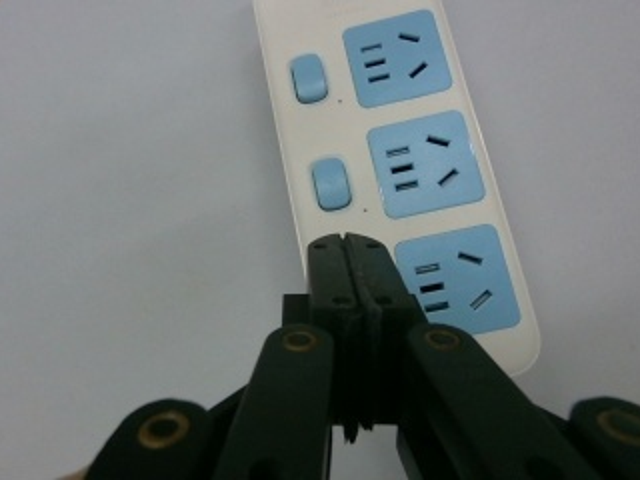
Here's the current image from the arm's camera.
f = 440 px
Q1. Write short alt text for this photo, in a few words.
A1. Black robot gripper over a power strip

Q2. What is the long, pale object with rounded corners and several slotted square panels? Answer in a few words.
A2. A power strip

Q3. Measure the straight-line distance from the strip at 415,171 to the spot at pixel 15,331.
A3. 18.1 cm

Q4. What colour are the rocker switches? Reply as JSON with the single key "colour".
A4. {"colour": "blue"}

